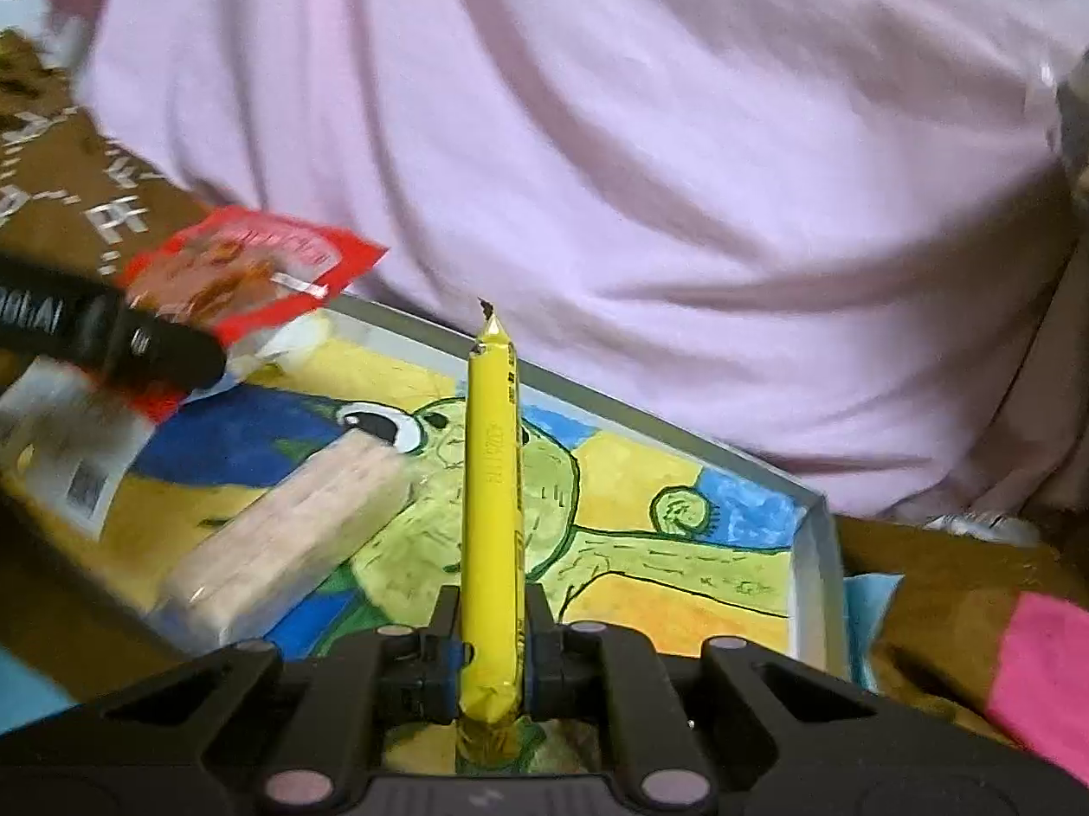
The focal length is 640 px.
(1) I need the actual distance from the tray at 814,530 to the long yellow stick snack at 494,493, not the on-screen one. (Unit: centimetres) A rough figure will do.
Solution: Approx. 28 centimetres
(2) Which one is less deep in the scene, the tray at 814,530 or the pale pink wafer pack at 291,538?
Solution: The pale pink wafer pack
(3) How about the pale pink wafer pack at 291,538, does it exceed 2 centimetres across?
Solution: Yes
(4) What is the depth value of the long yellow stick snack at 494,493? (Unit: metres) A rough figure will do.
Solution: Approx. 0.13 metres
